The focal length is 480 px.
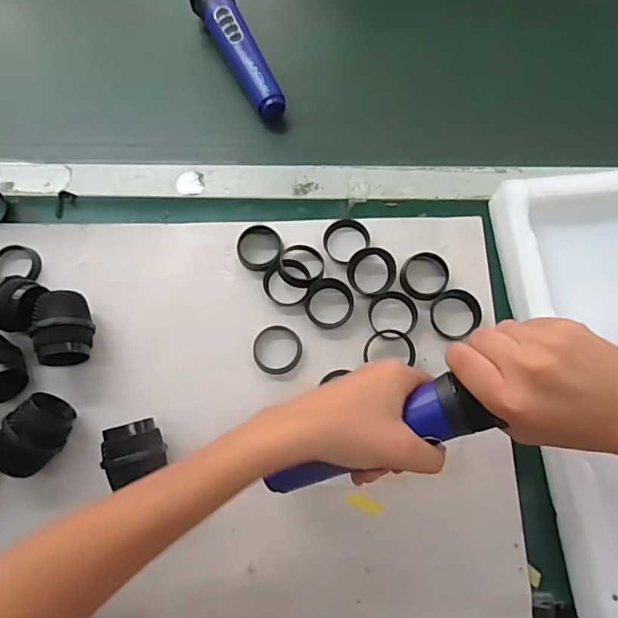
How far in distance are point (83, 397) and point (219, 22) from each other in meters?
0.413

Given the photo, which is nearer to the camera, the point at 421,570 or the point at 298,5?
the point at 421,570

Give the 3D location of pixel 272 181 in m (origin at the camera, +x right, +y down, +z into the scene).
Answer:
(-0.037, -0.129, 0.484)

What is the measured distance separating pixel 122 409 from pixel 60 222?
204 millimetres

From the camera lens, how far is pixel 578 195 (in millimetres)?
416

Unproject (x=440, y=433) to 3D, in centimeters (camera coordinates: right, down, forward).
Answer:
(8.7, 8.2, 31.2)

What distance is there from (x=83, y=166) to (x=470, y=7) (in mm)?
503

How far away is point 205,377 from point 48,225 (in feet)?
0.745

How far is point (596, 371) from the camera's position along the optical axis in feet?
0.847

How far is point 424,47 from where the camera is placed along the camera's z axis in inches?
23.42

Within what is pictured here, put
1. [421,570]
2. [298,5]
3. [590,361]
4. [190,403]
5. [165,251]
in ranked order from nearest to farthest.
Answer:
[590,361] → [421,570] → [190,403] → [165,251] → [298,5]

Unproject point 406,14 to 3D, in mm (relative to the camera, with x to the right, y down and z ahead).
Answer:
(123, -370, 592)

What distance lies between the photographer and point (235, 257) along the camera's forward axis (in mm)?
455

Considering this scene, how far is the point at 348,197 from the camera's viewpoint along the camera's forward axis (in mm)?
478

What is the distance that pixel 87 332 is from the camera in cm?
42.0

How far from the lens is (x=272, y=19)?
22.99 inches

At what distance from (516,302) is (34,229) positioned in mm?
462

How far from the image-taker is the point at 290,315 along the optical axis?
436 mm

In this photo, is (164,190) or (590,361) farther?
(164,190)

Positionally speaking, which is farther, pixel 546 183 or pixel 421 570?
pixel 546 183

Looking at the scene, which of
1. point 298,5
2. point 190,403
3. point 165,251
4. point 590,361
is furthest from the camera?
point 298,5

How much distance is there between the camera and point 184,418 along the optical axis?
41.2 cm

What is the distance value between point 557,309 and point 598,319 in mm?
40
